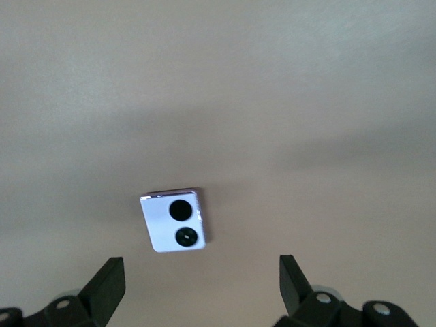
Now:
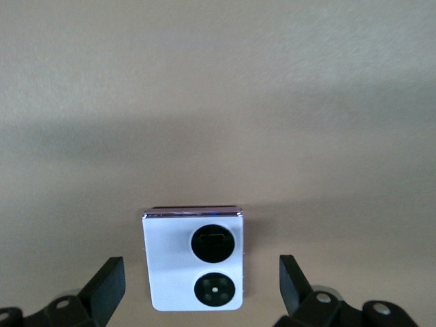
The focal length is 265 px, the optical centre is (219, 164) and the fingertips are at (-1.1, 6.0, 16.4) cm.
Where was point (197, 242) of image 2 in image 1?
[172, 210]
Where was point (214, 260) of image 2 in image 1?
[183, 219]
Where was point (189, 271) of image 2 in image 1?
[171, 227]
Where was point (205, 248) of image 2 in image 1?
[177, 213]
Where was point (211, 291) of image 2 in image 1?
[184, 237]
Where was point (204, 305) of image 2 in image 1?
[182, 246]
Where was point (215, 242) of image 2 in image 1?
[182, 209]
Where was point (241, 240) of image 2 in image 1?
[196, 206]
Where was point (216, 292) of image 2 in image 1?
[188, 238]
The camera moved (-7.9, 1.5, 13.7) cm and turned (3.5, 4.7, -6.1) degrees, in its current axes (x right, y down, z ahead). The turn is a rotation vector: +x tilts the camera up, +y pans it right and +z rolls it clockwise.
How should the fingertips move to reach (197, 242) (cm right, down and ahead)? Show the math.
Same point in image 1: (172, 210)
Lens distortion: small
With the camera's turn undone = (172, 210) rotated by (-3.5, -4.7, 6.1) degrees = (143, 221)
Disparity in x = 143 - 197 = -54 px
Pixels from centre = 143 - 219 = -76 px
Depth = (focal length * move right - pixels from centre * move ahead) / disparity = (265 * (-7.9) - (-76) * 13.7) / (-54) = (-2093.5 - (-1041.2)) / (-54) = -1052.3 / (-54) = 19.5 cm
Right of the camera = (x - centre x) * depth / focal length = (197 - 219) * 19.5 / 265 = -1.6 cm
Down from the camera = (y - centre y) * depth / focal length = (242 - 164) * 19.5 / 265 = 5.7 cm
From the fingertips = (right, down, depth) - fingertips = (-1.6, 5.7, 19.5) - (-1.1, 6.0, 16.4) = (-0.5, -0.3, 3.1) cm
Between the fingers? no
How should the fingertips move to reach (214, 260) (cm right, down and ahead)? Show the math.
Same point in image 1: (183, 219)
Lens distortion: small
With the camera's turn undone = (183, 219) rotated by (-3.5, -4.7, 6.1) degrees = (153, 232)
Disparity in x = 153 - 214 = -61 px
Pixels from centre = 153 - 219 = -66 px
Depth = (focal length * move right - pixels from centre * move ahead) / disparity = (265 * (-7.9) - (-66) * 13.7) / (-61) = (-2093.5 - (-904.2)) / (-61) = -1189.3 / (-61) = 19.5 cm
Right of the camera = (x - centre x) * depth / focal length = (214 - 219) * 19.5 / 265 = -0.4 cm
Down from the camera = (y - centre y) * depth / focal length = (260 - 164) * 19.5 / 265 = 7.1 cm
From the fingertips = (right, down, depth) - fingertips = (-0.4, 7.1, 19.5) - (-1.1, 6.0, 16.4) = (0.7, 1.1, 3.1) cm
Between the fingers? no
